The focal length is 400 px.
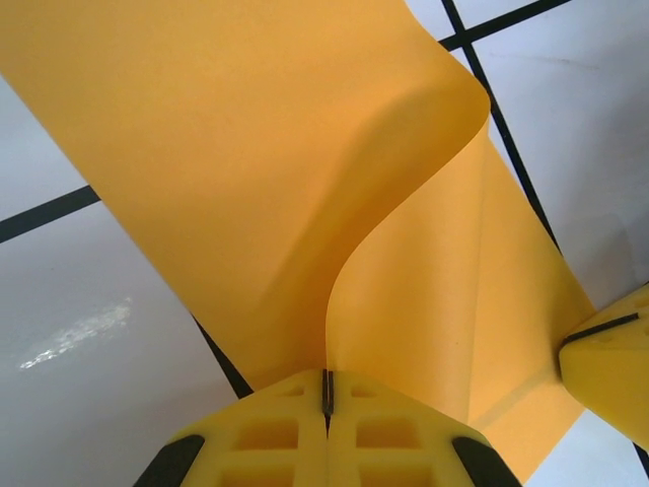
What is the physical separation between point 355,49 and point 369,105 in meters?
0.015

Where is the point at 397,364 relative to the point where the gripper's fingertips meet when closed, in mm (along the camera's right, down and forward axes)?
(17, -4, 6)

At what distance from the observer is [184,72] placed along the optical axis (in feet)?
0.302

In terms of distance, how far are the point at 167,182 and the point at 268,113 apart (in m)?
0.029

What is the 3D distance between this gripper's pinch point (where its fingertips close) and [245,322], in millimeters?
25

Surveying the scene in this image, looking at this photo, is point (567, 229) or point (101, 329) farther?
point (567, 229)

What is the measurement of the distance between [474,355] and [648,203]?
8.7cm

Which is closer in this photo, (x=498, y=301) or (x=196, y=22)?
(x=196, y=22)

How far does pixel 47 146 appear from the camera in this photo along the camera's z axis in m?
0.083

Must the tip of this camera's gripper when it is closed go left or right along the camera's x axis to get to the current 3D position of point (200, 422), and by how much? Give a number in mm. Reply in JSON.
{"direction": "left", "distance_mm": 22}

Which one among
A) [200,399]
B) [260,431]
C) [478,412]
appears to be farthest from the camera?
[478,412]

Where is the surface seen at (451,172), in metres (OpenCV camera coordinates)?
(0.034, -0.019, 0.107)

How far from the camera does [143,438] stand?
0.087m

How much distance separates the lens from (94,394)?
0.277 feet

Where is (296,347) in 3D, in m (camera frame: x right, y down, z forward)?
(-0.006, 0.025, 0.097)

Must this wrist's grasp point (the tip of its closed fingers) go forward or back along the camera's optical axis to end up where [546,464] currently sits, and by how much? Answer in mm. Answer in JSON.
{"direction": "forward", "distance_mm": 26}

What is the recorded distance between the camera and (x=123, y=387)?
86 mm

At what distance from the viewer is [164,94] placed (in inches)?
3.56

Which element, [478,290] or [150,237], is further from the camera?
[478,290]

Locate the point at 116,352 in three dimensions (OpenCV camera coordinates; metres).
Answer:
(-0.045, 0.023, 0.086)

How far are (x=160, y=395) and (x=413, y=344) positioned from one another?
6.1 centimetres

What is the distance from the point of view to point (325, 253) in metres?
0.100

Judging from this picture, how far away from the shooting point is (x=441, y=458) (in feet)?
0.188

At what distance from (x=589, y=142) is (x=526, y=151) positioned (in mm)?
27

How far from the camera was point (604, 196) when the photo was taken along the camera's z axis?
0.431 feet

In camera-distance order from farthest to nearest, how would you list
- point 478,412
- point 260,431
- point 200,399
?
1. point 478,412
2. point 200,399
3. point 260,431

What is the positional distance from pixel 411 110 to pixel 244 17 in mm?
48
